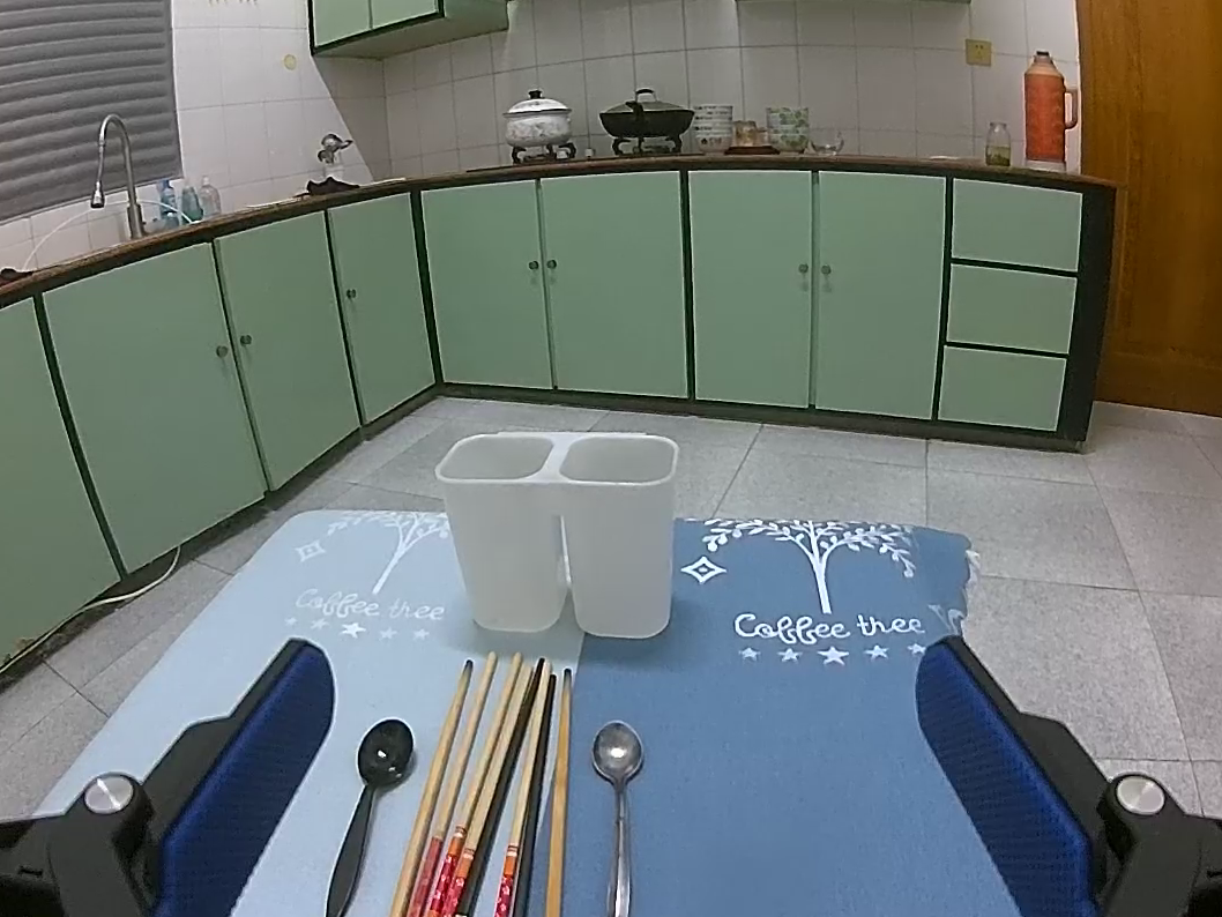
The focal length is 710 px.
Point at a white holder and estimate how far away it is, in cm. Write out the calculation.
Position in the image: (543, 511)
Endpoints: (451, 528), (672, 537)
Size in the image = √((672 - 451)² + (537 - 528)²) = 221 px
Physical size ≈ 14.3 cm
Distance = focal length × physical size / size in the image = 710 × 14.3 / 221 = 45.9 cm
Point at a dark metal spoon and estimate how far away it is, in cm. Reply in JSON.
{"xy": [382, 761], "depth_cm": 36.0}
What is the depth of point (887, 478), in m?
1.74
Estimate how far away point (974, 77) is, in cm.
188.7
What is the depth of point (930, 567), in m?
0.54
